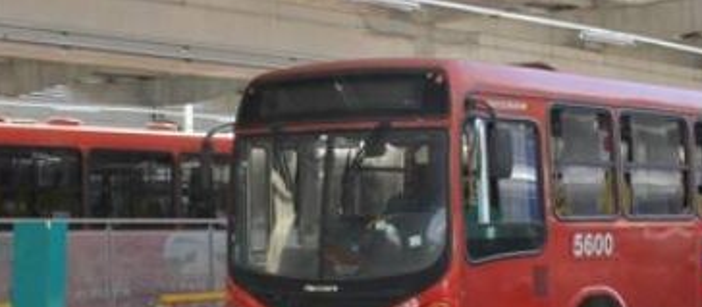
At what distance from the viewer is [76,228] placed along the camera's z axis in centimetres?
1952

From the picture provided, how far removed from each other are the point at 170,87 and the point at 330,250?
20.6m

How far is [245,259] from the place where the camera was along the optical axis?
12400 millimetres

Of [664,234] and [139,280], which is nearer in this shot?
[664,234]

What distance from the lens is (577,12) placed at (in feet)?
96.3

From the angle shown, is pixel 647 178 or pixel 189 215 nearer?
pixel 647 178

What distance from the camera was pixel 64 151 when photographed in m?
19.4

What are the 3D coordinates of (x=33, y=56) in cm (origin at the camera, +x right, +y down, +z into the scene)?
(-460, -140, 2073)

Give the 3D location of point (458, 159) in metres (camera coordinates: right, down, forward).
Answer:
(0.86, 0.05, 11.62)

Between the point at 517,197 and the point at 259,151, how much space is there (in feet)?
7.41

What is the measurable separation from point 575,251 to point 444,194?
5.94ft

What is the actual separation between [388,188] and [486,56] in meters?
14.8

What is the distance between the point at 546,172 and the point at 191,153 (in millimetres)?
9520

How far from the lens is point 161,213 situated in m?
20.8

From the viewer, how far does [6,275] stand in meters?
17.1

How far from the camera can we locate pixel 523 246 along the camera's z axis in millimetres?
12151

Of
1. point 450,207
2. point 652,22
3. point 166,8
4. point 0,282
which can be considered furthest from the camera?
point 652,22

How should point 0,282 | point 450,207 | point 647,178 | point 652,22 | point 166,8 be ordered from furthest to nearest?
point 652,22, point 166,8, point 0,282, point 647,178, point 450,207

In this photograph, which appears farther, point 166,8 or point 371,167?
point 166,8

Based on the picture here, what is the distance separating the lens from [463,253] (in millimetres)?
11527

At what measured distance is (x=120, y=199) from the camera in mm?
20163

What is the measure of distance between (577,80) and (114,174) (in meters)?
8.77

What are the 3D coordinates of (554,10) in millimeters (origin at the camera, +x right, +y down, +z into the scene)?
(4111, -2882, 29412)
